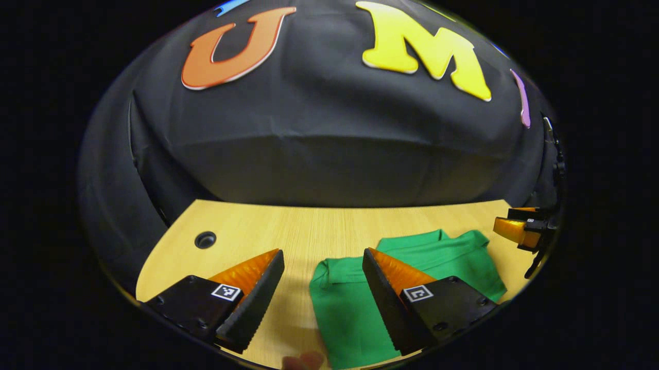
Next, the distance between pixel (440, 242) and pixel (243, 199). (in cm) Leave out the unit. 44.5
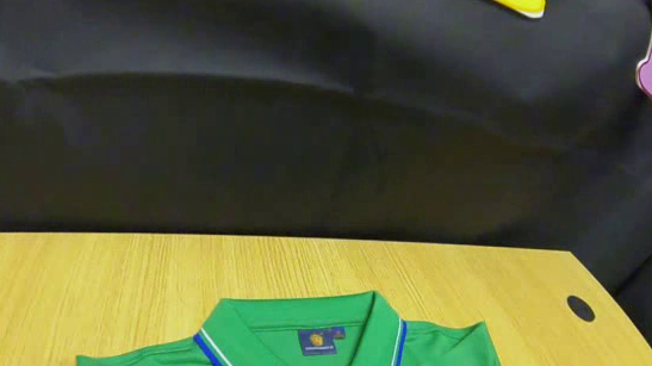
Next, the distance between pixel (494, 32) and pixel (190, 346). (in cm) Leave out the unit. 42.2
